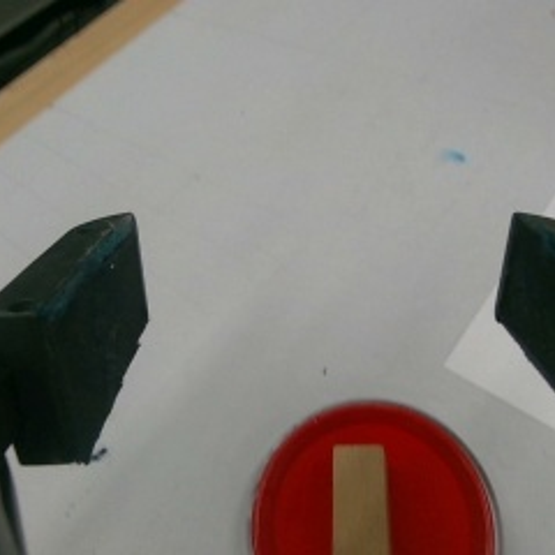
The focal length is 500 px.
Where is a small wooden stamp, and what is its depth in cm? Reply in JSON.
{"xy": [361, 496], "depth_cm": 14.2}
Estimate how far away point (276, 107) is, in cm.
30.2
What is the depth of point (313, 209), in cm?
25.2
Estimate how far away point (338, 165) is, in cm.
26.5
